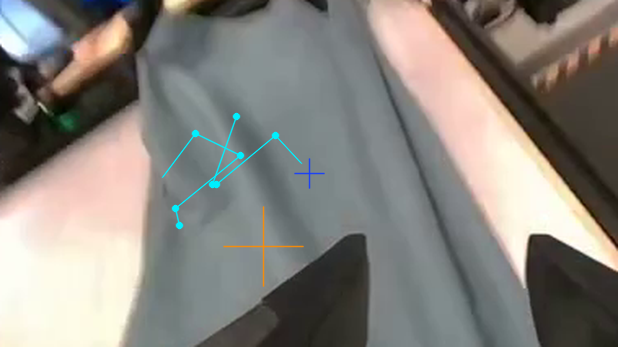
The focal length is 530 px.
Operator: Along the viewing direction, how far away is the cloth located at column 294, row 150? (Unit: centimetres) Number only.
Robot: 37.0
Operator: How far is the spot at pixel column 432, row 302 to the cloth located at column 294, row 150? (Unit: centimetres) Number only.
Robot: 15.9
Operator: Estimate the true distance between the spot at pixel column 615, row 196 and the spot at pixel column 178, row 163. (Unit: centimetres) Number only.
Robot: 30.5
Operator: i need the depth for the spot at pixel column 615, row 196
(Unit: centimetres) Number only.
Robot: 22.3
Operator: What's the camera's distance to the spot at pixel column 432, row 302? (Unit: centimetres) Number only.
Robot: 25.0
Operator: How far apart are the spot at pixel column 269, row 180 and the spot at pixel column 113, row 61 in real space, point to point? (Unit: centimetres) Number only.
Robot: 27.0
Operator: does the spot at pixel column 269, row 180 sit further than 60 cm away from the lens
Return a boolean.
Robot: false
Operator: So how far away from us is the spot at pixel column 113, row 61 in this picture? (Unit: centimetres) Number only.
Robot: 55.0
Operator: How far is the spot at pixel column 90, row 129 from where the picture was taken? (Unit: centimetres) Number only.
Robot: 54.1
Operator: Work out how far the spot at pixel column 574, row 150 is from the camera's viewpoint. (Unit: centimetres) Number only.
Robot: 24.9
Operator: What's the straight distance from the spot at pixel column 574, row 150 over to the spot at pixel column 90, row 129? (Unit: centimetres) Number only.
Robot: 44.7
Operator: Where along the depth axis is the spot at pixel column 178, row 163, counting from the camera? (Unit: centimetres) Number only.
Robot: 41.7
